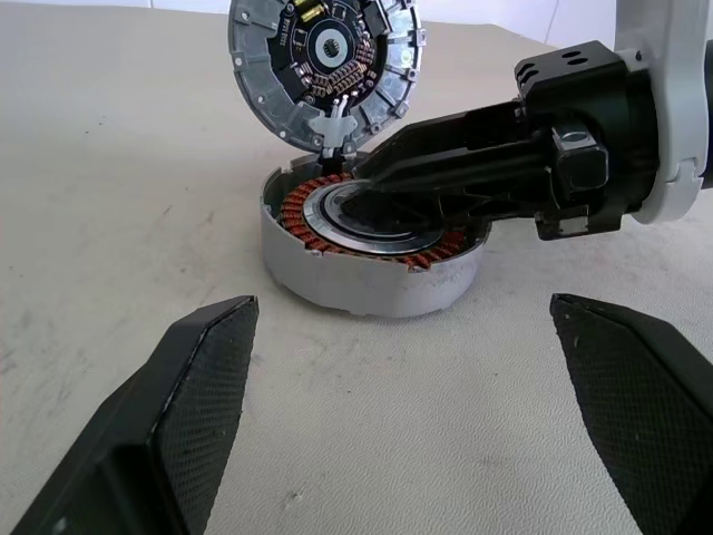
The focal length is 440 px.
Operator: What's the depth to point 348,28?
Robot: The depth is 19.8cm.
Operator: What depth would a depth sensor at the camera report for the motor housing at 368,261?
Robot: Around 14.9cm.
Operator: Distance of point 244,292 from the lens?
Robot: About 17.5cm from the camera.
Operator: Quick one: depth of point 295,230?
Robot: It's about 17.1cm away.
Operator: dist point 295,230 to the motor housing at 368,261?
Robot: Approximately 3.8cm.
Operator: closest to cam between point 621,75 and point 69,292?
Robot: It looks like point 621,75 is nearer.
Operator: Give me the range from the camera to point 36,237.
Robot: Looks like 18.7cm.
